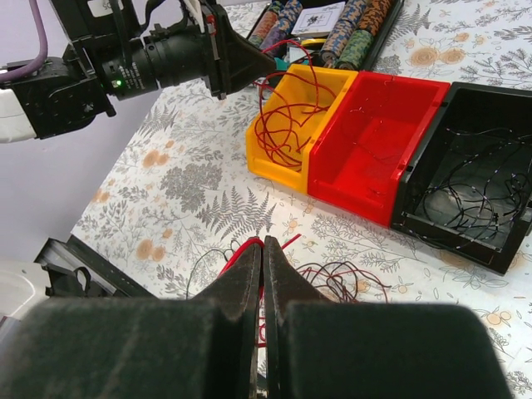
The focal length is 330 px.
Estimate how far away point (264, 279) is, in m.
0.10
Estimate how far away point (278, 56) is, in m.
0.64
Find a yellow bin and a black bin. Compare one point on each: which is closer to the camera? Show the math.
Yellow bin: pixel (293, 89), depth ≈ 52.5 cm
Black bin: pixel (464, 191), depth ≈ 38.9 cm
Depths: 38.9 < 52.5
Closer: black bin
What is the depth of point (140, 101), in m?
0.85
